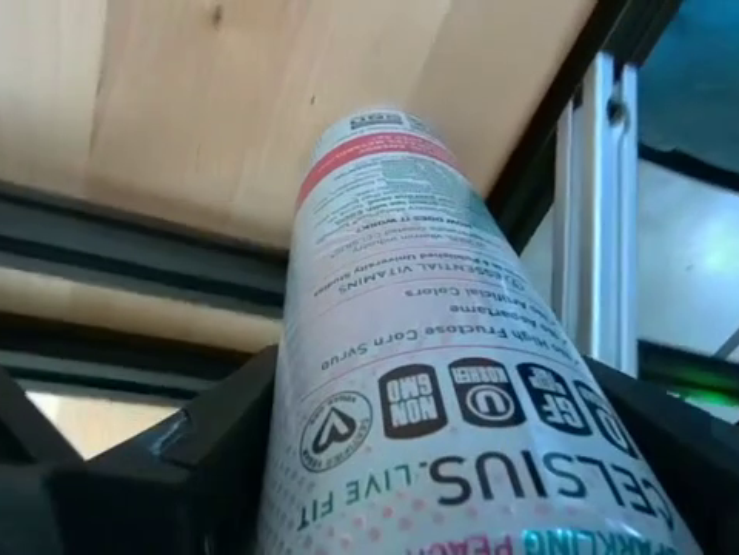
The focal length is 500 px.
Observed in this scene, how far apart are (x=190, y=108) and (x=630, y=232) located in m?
0.15

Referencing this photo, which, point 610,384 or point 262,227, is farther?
point 262,227

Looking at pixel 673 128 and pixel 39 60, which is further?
pixel 673 128

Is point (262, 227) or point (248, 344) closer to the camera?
point (262, 227)

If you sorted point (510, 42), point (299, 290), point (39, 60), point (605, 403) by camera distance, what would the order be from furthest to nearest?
point (510, 42), point (39, 60), point (299, 290), point (605, 403)

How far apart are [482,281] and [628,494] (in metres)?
0.04

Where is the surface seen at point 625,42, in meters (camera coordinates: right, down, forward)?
(0.090, -0.083, 0.176)

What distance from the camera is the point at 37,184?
16.6cm

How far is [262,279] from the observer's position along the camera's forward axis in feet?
0.62

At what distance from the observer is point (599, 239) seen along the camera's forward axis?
0.546 ft

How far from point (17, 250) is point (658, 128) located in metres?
0.24

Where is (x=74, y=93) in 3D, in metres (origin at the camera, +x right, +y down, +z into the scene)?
(-0.091, -0.057, 0.152)

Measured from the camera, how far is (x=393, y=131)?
144 mm

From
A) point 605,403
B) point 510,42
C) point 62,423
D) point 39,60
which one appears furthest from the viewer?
point 62,423

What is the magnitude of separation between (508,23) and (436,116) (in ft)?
0.12

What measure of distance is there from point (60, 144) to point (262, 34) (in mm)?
75

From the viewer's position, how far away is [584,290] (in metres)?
0.16

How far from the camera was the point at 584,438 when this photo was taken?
6.3cm

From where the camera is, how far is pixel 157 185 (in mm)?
175

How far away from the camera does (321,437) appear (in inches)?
2.62

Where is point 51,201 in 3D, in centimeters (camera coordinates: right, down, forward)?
(-10.7, -2.6, 16.6)

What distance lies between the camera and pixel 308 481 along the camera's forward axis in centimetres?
6.3

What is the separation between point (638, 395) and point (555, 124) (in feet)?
0.45
